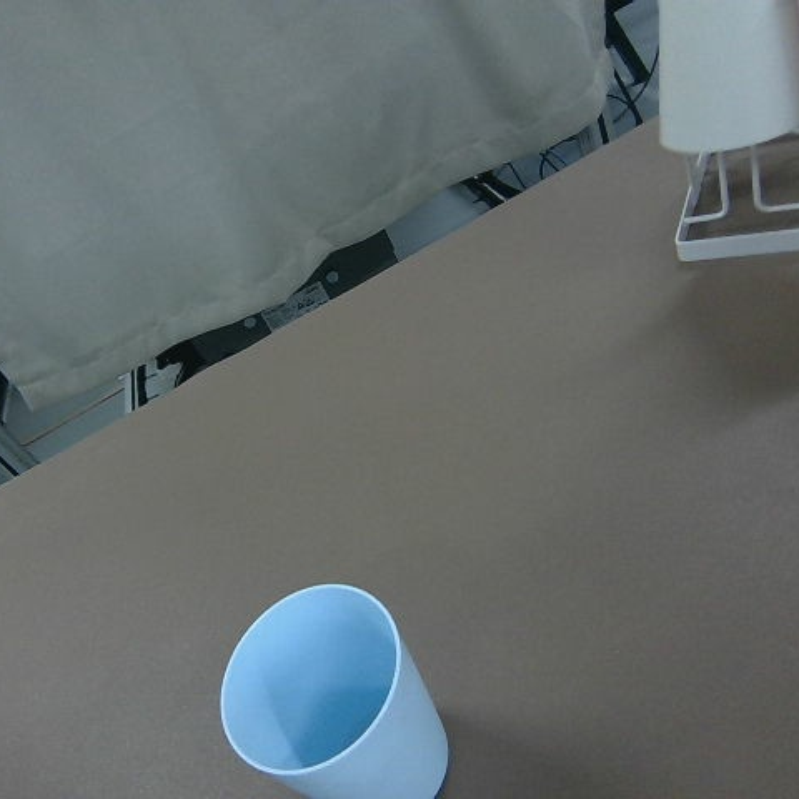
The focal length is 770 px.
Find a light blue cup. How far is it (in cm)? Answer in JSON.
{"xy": [327, 706], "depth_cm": 34.9}
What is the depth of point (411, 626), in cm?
38.7
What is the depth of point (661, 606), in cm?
33.4
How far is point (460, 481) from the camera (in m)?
0.438
